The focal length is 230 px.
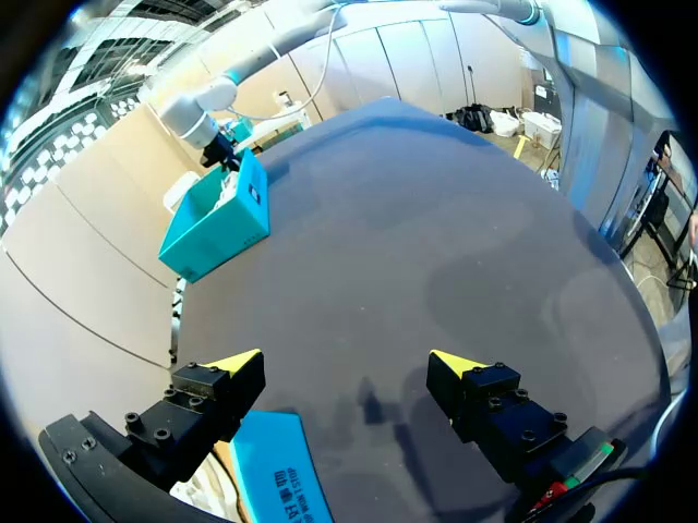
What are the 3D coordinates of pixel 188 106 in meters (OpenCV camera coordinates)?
(-0.400, -0.405, 0.367)

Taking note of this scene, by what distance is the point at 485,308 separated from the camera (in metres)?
0.282

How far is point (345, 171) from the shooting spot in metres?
0.590

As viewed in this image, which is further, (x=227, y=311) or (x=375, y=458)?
(x=227, y=311)

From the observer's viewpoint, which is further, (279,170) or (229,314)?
(279,170)

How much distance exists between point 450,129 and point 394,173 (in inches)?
11.51

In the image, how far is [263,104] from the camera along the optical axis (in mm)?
1795

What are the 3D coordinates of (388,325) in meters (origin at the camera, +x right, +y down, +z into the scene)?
(0.060, 0.084, 0.323)

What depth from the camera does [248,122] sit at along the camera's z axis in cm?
163.5

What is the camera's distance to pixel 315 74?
1.587 metres

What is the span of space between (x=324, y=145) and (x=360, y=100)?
1645mm

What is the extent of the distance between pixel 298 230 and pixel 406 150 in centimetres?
36.2

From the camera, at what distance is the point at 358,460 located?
0.224 m

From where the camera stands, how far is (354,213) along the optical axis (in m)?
0.478

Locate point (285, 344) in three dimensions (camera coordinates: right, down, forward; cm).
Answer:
(-10.3, 13.0, 36.1)

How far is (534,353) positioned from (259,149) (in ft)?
7.181

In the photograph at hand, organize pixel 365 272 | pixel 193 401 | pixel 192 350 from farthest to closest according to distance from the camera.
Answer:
pixel 192 350, pixel 365 272, pixel 193 401

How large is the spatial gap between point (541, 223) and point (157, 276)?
8.428 feet

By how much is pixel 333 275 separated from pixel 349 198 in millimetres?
203

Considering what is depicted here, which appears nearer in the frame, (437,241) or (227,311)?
(437,241)

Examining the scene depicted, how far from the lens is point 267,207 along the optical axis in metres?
0.611

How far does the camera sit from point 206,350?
41.1cm

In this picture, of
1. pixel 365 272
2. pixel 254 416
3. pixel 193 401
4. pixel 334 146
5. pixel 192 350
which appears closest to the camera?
pixel 193 401
